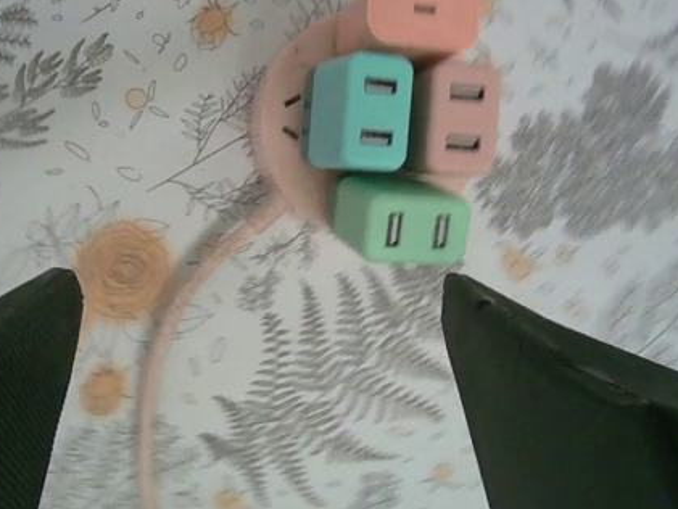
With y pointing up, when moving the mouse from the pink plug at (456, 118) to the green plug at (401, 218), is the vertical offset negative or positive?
negative
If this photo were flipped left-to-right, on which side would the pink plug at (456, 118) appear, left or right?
left
